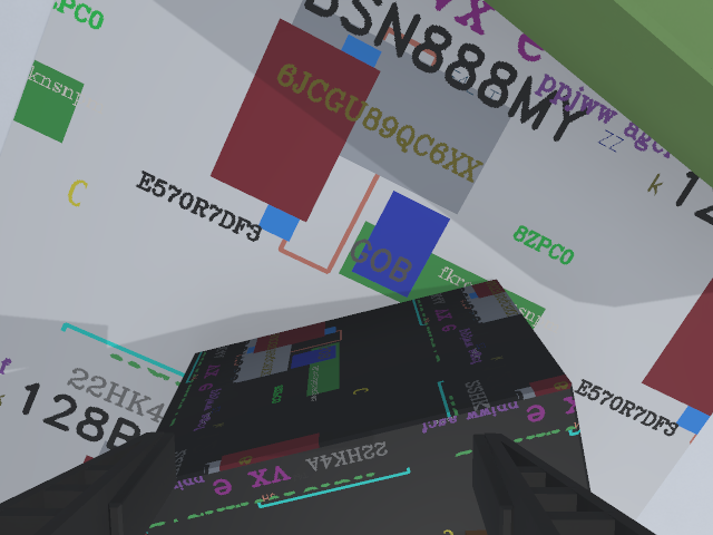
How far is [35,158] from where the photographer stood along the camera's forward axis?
21.1 cm

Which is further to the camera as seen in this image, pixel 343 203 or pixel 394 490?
pixel 343 203

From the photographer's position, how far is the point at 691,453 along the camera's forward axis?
248 mm

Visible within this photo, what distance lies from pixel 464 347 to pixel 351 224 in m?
0.059

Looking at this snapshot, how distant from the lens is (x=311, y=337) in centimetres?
21.8

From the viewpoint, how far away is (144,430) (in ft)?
0.786

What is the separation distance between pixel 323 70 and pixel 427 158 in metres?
0.042

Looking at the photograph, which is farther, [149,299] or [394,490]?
[149,299]

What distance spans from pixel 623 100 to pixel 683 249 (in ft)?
0.199

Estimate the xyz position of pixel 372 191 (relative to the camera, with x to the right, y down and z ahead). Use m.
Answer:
(0.005, -0.024, 0.217)

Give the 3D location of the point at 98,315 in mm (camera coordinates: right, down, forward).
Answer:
(-86, 16, 227)

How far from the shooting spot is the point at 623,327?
232 mm

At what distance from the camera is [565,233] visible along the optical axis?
0.222 m

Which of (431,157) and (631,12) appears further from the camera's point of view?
(431,157)

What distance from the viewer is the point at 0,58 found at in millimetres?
203

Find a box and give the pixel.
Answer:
[364, 420]

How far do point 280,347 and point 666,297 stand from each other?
13.1 cm

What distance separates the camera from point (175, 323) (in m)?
0.228
